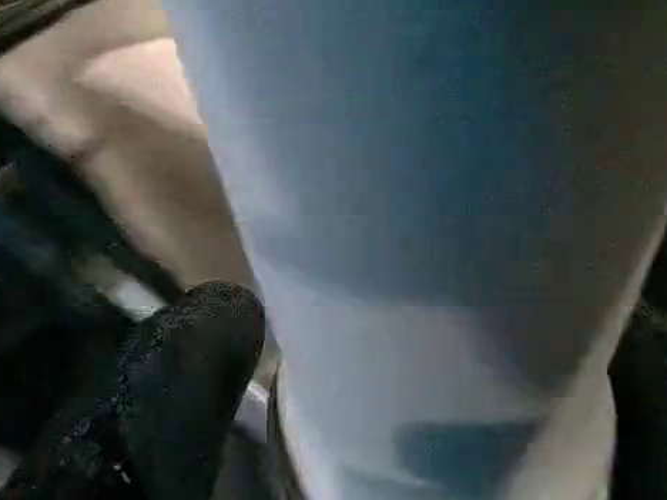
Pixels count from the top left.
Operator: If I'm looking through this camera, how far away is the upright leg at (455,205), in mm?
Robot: Depth: 42 mm.
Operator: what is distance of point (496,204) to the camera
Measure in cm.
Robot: Maybe 4.2 cm.
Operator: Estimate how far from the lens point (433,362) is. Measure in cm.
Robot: Roughly 5.3 cm.
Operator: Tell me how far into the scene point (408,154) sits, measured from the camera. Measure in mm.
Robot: 40 mm, roughly.
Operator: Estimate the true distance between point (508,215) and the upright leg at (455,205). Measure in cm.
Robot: Roughly 0.4 cm.
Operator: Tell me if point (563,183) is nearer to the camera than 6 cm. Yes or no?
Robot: yes
